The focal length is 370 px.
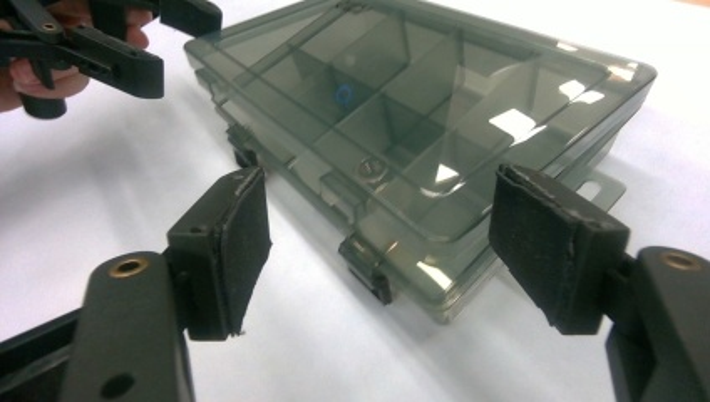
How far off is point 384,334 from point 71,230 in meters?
0.245

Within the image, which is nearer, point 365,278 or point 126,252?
point 365,278

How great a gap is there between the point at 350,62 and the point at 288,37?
0.051m

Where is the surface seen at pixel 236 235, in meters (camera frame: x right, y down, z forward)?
(-0.026, 0.008, 0.080)

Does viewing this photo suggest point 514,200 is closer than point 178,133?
Yes

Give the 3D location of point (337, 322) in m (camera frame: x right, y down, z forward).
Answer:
(-0.008, 0.058, 0.173)

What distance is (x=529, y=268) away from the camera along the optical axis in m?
0.086

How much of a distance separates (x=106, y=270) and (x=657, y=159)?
0.226 m

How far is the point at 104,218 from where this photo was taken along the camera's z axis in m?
0.261

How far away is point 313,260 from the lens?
19.6 cm

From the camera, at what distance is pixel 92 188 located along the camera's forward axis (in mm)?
286

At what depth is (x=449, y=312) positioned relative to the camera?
139 millimetres

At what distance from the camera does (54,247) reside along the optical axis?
0.258 m

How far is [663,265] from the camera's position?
6.5 cm

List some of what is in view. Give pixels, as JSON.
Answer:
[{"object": "box", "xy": [419, 108]}]

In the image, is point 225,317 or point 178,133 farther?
point 178,133

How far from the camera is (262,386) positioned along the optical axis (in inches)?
6.49

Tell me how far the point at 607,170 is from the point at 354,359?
15.4cm
